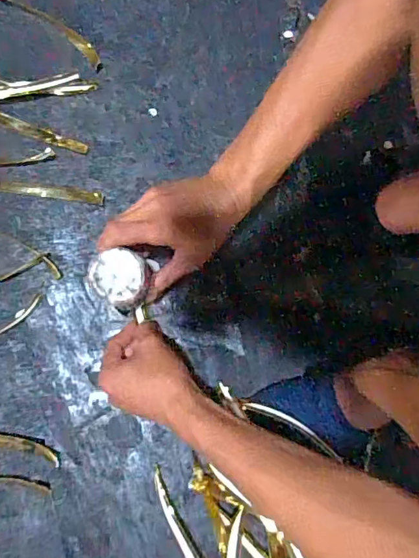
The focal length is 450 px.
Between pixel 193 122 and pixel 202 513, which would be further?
pixel 193 122

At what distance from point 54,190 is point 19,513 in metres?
0.363

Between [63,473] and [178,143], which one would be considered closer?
[63,473]

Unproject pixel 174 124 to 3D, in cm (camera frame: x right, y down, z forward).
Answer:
(-4.8, -20.1, 56.1)

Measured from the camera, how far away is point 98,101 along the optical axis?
1.765 feet

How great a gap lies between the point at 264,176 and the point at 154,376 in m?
0.211

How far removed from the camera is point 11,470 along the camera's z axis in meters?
0.486

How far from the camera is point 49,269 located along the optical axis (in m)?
0.523

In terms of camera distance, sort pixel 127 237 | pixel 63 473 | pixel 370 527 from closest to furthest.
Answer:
pixel 370 527 → pixel 127 237 → pixel 63 473

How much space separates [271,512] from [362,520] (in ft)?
0.199

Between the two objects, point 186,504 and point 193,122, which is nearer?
point 186,504

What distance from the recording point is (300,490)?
1.118ft

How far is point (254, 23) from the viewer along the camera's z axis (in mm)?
588

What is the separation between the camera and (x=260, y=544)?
50.2 centimetres

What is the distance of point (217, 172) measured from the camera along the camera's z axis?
0.431 meters

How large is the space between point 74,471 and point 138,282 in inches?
9.79

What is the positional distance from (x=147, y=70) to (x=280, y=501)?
495 millimetres

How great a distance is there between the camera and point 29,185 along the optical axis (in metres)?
0.524

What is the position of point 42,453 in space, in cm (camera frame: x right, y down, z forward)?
(-18.6, 18.7, 49.2)

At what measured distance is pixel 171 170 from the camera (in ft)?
1.826

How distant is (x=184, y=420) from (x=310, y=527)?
120 mm

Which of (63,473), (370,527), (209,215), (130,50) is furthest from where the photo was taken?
(130,50)

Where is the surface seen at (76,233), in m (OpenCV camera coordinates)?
(-0.167, -0.060, 0.536)
